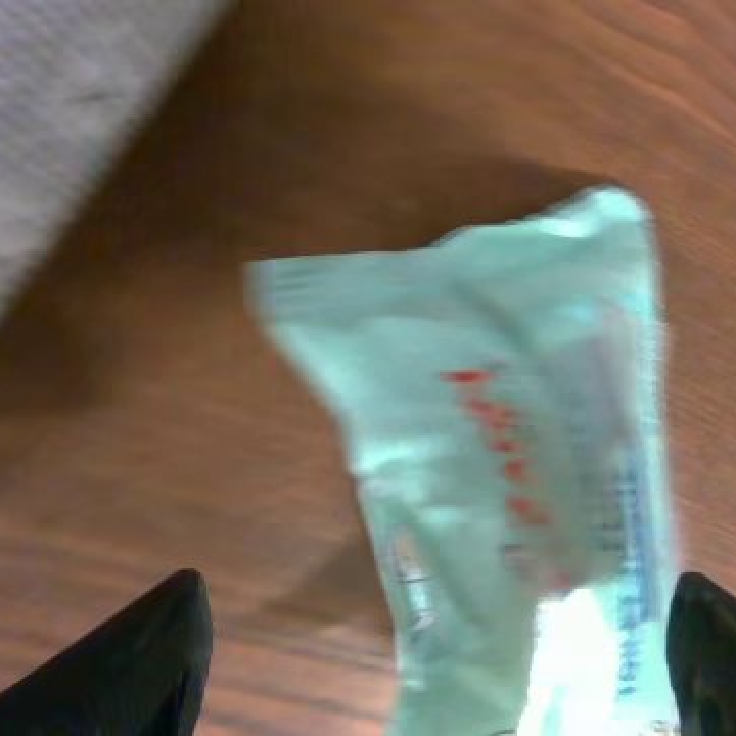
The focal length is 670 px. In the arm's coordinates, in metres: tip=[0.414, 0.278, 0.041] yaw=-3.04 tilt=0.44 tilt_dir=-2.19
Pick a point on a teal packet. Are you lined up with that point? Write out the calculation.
Teal packet: at (491, 438)
Spot straight below the gripper: (368, 511)
Error right in the image: about 0.024 m
Error up in the image: about 0.016 m
Image right, in the arm's axes = (cos(yaw), sin(yaw)) = (cos(-3.04), sin(-3.04)) = (-0.995, -0.101)
Image up, in the arm's axes = (-sin(yaw), cos(yaw)) = (0.101, -0.995)
Move = error right * image right + error up * image up = 0.024 * (-0.995, -0.101) + 0.016 * (0.101, -0.995) = (-0.022, -0.018) m
New position = tip + move = (0.414, 0.278) + (-0.022, -0.018) = (0.392, 0.260) m
Distance to move = sqrt((-0.022)^2 + (-0.018)^2) = 0.028 m
Lined up (within 0.02 m)? 0.028 >= 0.02, so no
